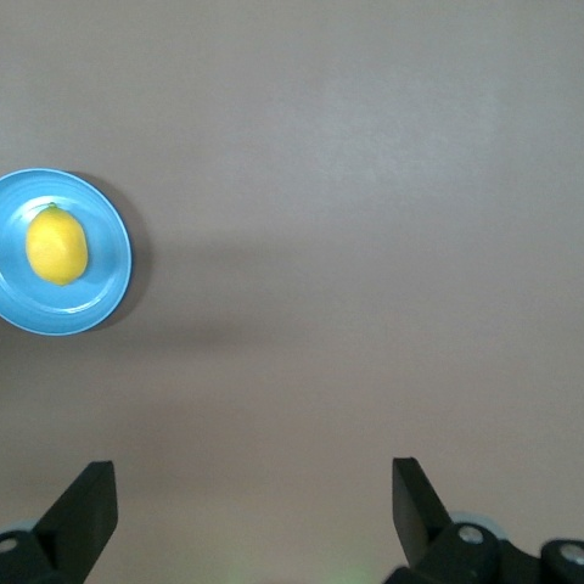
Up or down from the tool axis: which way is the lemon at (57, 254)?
up

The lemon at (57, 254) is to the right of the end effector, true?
No.

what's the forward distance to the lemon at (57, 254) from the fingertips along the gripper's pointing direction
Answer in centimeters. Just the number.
35.9

